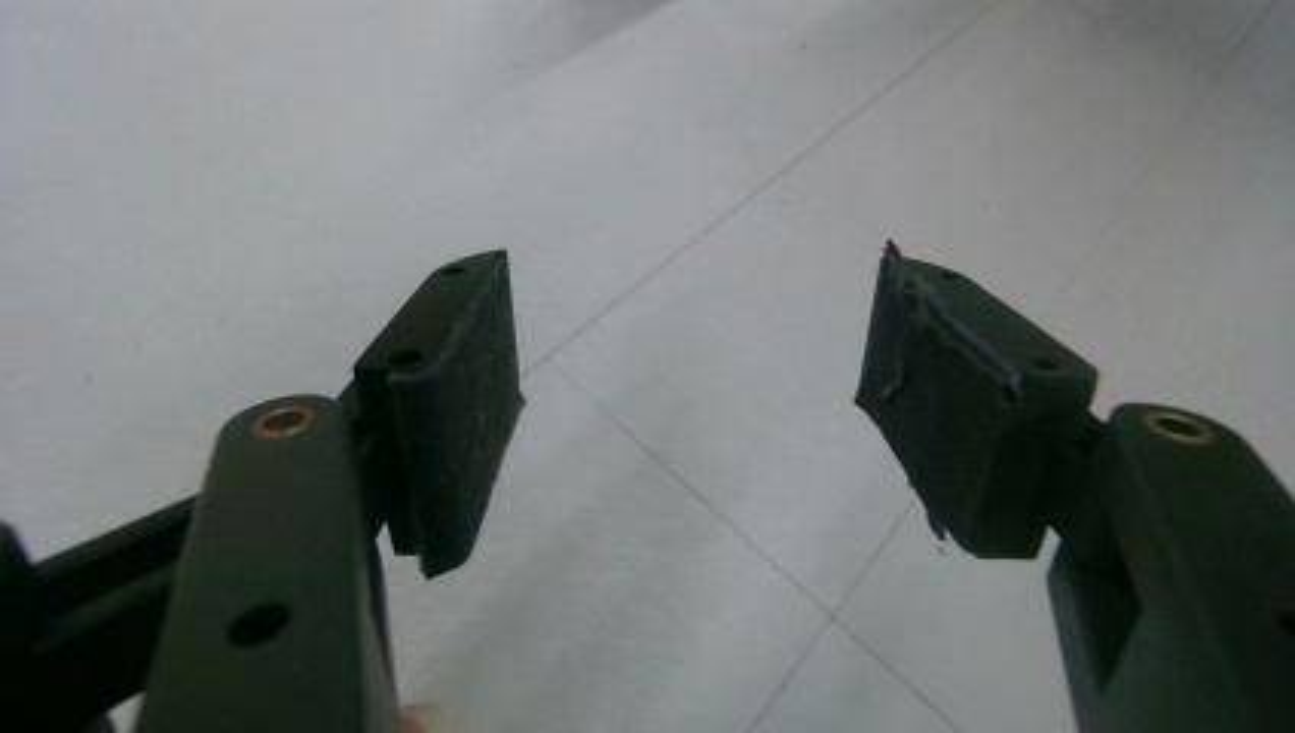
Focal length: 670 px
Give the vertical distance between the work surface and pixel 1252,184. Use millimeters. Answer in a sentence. Its height is 0 millimeters.
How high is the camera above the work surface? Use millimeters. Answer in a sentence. The camera is at 150 millimeters.
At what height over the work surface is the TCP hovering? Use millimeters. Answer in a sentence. The drop is 61 millimeters.
